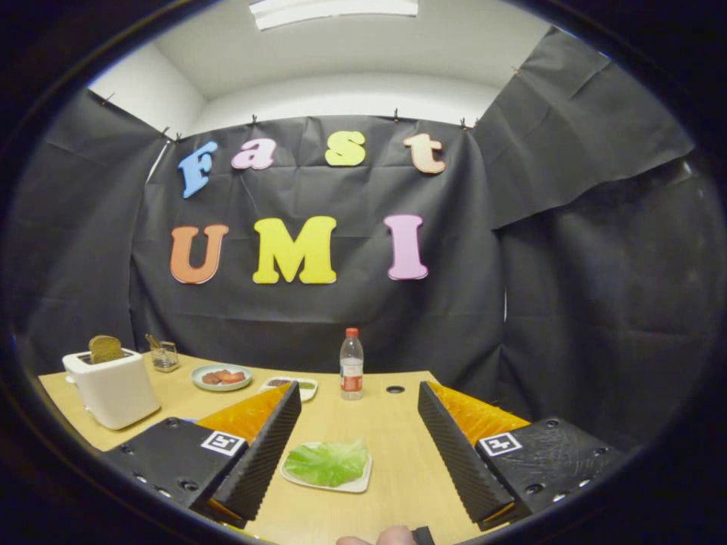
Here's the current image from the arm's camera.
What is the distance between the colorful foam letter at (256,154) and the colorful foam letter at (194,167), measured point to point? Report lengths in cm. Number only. 39.8
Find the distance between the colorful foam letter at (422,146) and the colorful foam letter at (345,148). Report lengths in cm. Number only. 38.0
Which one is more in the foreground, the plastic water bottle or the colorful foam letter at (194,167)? plastic water bottle
